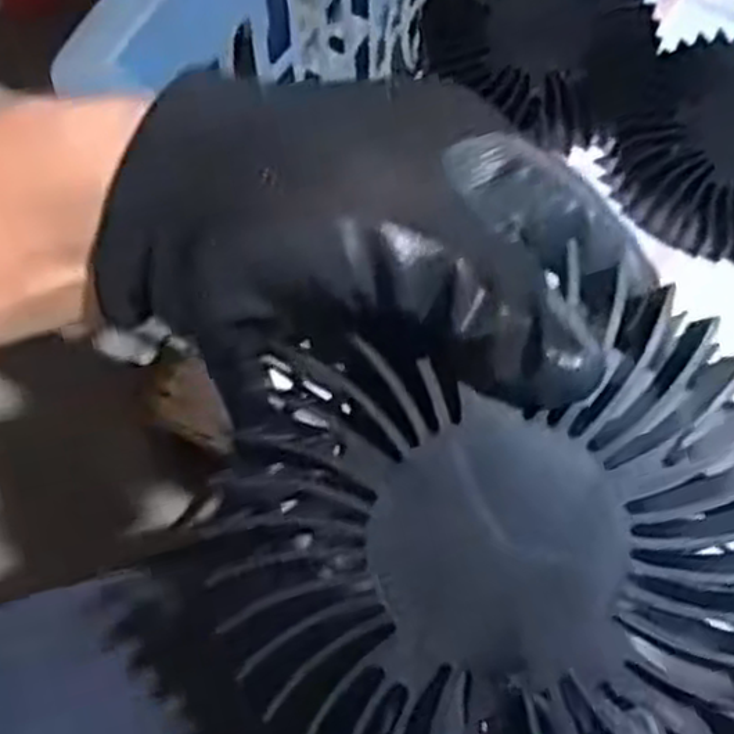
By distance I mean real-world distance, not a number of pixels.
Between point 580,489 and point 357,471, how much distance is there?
6.0cm

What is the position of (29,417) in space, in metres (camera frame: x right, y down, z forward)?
(-0.318, 0.050, 0.921)

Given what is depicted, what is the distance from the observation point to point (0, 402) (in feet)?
3.004

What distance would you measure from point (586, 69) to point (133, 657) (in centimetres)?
48.8

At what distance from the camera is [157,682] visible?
0.402 metres

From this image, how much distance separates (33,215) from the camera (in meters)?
0.253

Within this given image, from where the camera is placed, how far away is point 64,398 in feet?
3.034

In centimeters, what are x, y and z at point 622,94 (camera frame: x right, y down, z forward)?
(16.9, -17.6, 68.3)

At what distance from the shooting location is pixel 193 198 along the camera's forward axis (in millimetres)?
240

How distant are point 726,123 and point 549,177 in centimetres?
45.0

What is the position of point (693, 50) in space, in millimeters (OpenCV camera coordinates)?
(219, -207, 696)

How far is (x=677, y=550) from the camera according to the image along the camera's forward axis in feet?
0.838

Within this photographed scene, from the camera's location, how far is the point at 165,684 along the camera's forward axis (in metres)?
0.402

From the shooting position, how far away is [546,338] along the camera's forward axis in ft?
0.777

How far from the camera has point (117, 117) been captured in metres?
0.244

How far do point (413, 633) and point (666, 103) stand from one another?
0.517 metres
